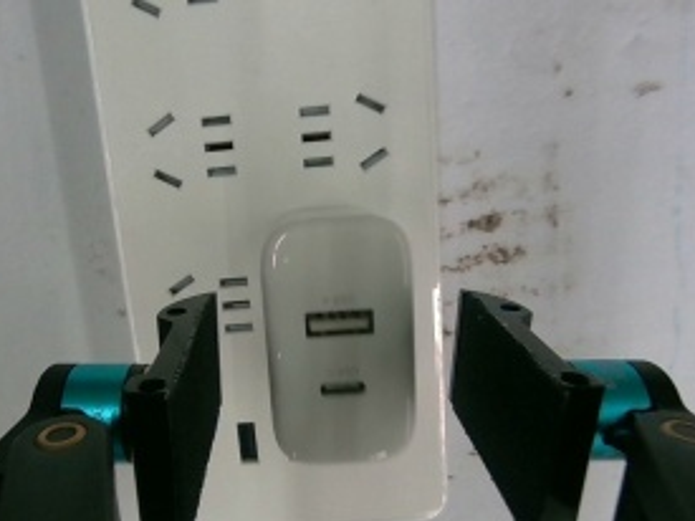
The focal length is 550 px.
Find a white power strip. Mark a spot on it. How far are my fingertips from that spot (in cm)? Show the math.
Where the fingertips would meet: at (323, 334), depth ≈ 11.2 cm
White power strip: at (266, 110), depth ≈ 14.0 cm
Ahead = object depth − fingertip depth = 14.0 − 11.2 = 2.8 cm
Right of the fingertips ≈ -1.2 cm
Down from the fingertips ≈ -5.6 cm
Distance = √(ahead² + right² + down²) = √(2.8² + (-1.2)² + (-5.6)²) = 6.4 cm
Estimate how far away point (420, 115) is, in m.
0.140
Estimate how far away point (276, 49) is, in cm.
13.7
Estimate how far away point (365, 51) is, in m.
0.137
